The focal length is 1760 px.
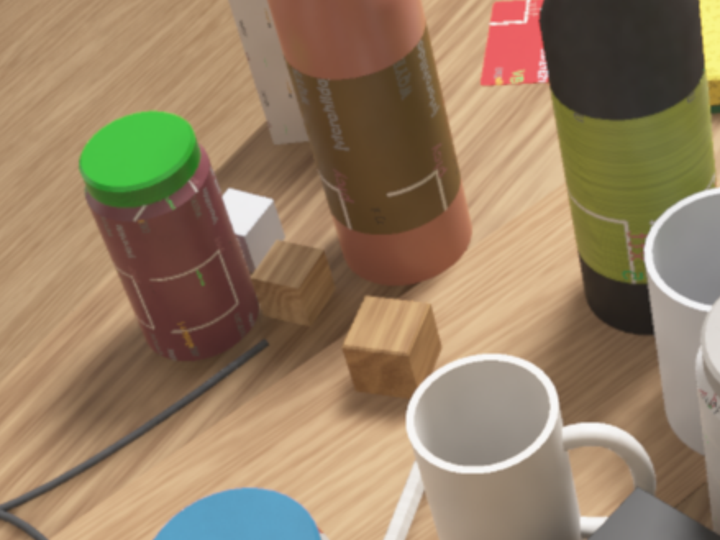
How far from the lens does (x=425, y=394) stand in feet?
2.543

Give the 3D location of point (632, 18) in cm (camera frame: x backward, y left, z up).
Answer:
(-78.5, -12.2, 11.3)

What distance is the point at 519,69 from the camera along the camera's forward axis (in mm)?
1099

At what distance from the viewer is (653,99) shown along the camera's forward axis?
809 millimetres

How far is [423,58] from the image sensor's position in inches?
35.45

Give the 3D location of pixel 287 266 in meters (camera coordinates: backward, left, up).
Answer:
(-0.972, 0.040, 0.002)

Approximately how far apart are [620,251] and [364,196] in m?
0.144

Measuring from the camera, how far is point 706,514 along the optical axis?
2.742ft

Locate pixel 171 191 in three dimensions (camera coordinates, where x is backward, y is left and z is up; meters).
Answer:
(-0.894, 0.095, 0.040)

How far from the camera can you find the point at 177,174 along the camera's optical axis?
89.2 centimetres

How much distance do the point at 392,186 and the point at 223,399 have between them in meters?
0.147

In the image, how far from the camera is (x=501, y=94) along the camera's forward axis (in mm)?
1087

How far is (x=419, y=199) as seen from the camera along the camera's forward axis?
945 mm

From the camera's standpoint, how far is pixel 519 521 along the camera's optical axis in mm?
759
